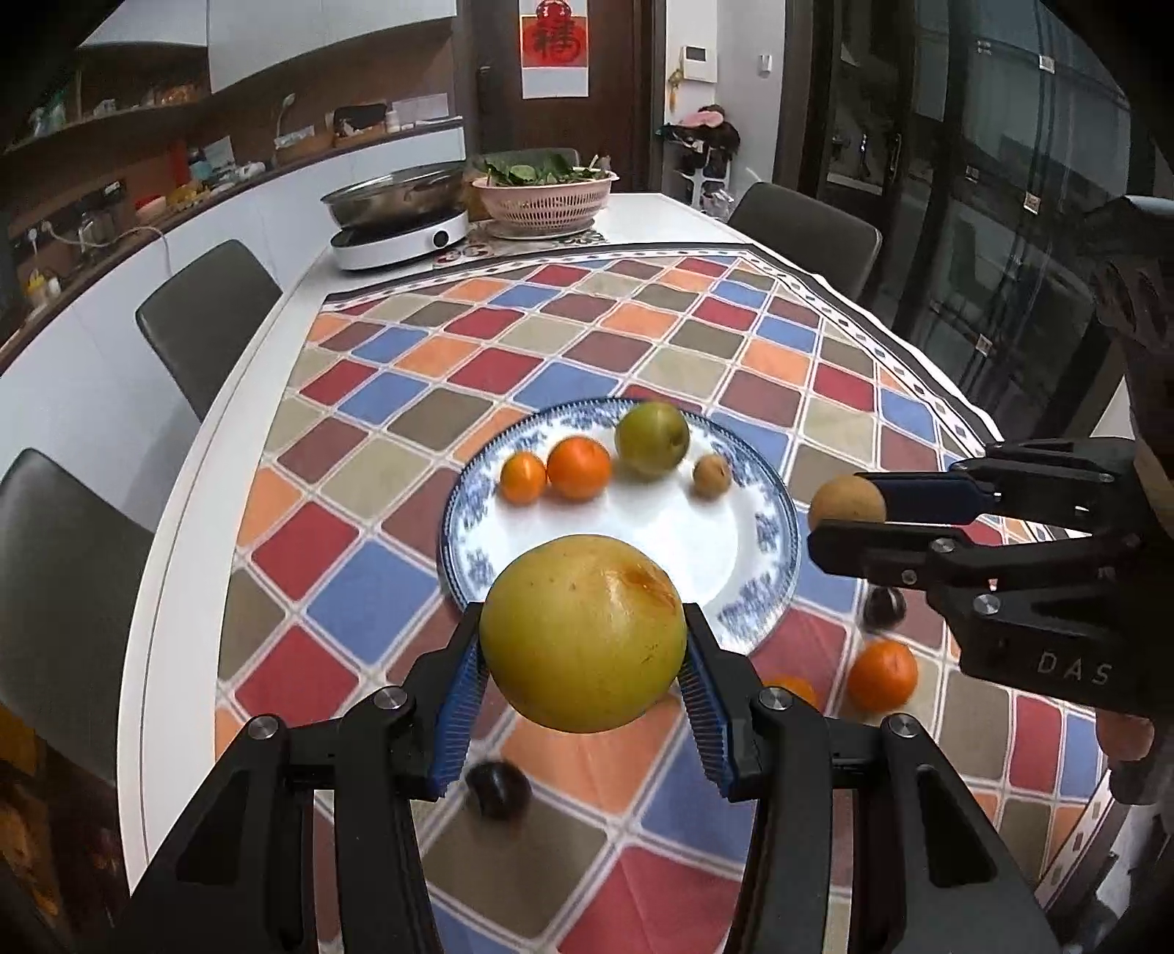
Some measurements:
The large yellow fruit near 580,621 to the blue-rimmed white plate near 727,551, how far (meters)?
I'd say 0.199 meters.
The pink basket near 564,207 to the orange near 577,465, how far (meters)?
I'd say 0.555 meters.
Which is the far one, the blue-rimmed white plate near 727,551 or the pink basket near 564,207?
The farther one is the pink basket.
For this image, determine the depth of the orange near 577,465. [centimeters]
The camera is 27.2 centimeters from the orange near 577,465.
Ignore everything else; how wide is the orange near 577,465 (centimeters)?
I'd put it at 3.9 centimeters.
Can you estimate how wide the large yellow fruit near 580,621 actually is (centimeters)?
That'd be about 4.3 centimeters.
